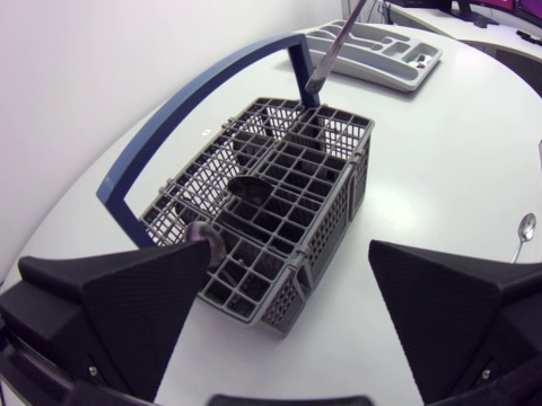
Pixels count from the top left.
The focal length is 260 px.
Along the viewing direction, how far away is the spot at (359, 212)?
30.9 cm.
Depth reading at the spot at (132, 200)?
41.9 cm.
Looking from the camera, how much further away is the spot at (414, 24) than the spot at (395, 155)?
48.9 cm.
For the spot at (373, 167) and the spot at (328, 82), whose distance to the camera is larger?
The spot at (328, 82).
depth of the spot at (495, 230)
23.9 cm.
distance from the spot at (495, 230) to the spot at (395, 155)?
18.9 cm.
